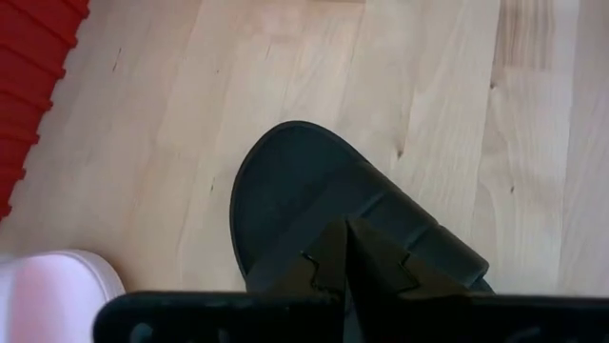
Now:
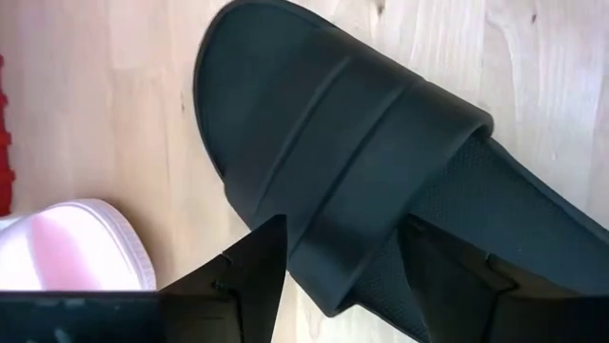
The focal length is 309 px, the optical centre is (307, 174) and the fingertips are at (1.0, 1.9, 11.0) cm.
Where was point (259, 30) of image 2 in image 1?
[302, 149]
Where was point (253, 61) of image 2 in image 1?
[292, 171]
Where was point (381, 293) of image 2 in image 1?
out of view
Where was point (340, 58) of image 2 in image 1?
[376, 191]
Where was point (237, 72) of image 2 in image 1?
[276, 176]
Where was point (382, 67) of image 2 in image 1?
[408, 205]
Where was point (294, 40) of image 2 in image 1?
[331, 163]
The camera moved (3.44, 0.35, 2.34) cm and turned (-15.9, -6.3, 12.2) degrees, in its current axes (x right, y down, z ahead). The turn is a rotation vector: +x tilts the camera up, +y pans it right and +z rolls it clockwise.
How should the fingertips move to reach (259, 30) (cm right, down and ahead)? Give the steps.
In image 1: (302, 149)
Lens distortion: small
Without the rotation = (302, 149) rotated by (15.9, 6.3, -12.2) degrees = (322, 57)
Shift in x = 322 - 259 = 63 px
Pixels from centre = 322 - 307 = 15 px
Depth = (focal length × move right - pixels from centre × move ahead) / shift = (309 × 3.44 - 15 × 2.34) / 63 = (1062.96 - 35.1) / 63 = 1027.86 / 63 = 16.3 cm
Right of the camera = (x - centre x) × depth / focal length = (259 - 307) × 16.3 / 309 = -2.5 cm
Down from the camera = (y - centre y) × depth / focal length = (30 - 174) × 16.3 / 309 = -7.6 cm
From the fingertips = (right, down, depth) - fingertips = (-2.5, -7.6, 16.3) - (1.0, 1.9, 11.0) = (-3.5, -9.5, 5.3) cm
Between the fingers? no
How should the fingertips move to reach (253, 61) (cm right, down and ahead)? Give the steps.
In image 1: (292, 171)
Lens distortion: small
Without the rotation = (292, 171) rotated by (15.9, 6.3, -12.2) degrees = (316, 83)
Shift in x = 316 - 253 = 63 px
Pixels from centre = 316 - 307 = 9 px
Depth = (focal length × move right - pixels from centre × move ahead) / shift = (309 × 3.44 - 9 × 2.34) / 63 = (1062.96 - 21.06) / 63 = 1041.9 / 63 = 16.5 cm
Right of the camera = (x - centre x) × depth / focal length = (253 - 307) × 16.5 / 309 = -2.9 cm
Down from the camera = (y - centre y) × depth / focal length = (61 - 174) × 16.5 / 309 = -6.0 cm
From the fingertips = (right, down, depth) - fingertips = (-2.9, -6.0, 16.5) - (1.0, 1.9, 11.0) = (-3.9, -7.9, 5.5) cm
Between the fingers? no
